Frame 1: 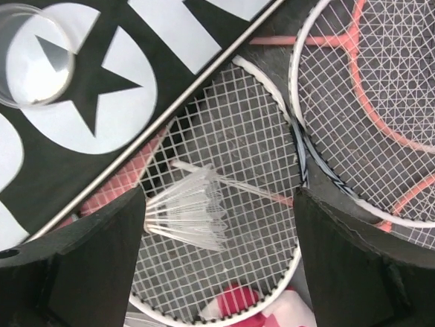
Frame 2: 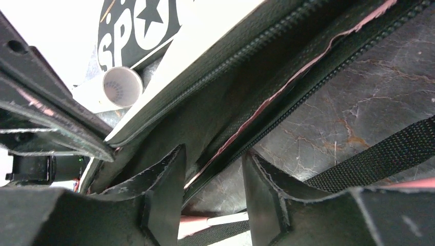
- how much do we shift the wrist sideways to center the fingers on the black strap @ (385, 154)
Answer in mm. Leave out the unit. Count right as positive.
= 109
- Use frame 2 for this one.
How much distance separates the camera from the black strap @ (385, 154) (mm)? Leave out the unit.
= 139
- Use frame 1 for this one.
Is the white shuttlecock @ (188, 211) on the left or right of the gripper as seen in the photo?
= left
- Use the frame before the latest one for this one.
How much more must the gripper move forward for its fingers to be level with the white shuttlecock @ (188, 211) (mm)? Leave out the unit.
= 31
